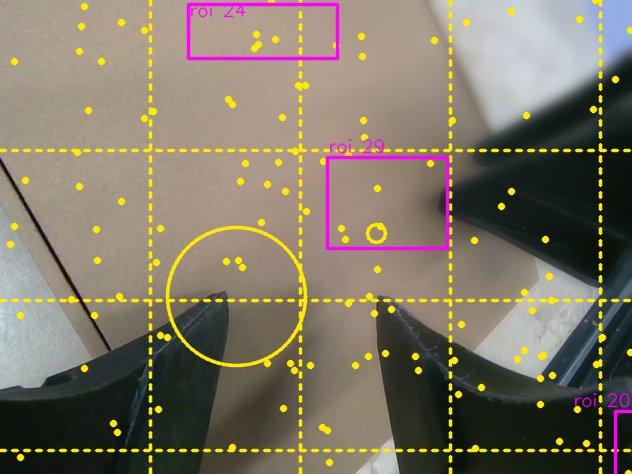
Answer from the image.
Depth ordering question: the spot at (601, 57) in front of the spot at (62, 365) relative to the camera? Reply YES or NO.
NO.
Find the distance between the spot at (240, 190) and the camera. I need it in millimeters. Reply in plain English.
The spot at (240, 190) sits about 163 millimetres away.
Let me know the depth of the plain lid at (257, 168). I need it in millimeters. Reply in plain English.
That's 169 millimetres.
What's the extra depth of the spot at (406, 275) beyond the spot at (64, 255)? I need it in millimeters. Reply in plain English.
79 millimetres farther.
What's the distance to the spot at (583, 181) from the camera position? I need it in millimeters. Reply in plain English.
Roughly 152 millimetres from the viewpoint.
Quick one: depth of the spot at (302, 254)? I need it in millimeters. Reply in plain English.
Maybe 174 millimetres.
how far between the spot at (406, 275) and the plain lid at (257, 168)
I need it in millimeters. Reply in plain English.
I get 95 millimetres.
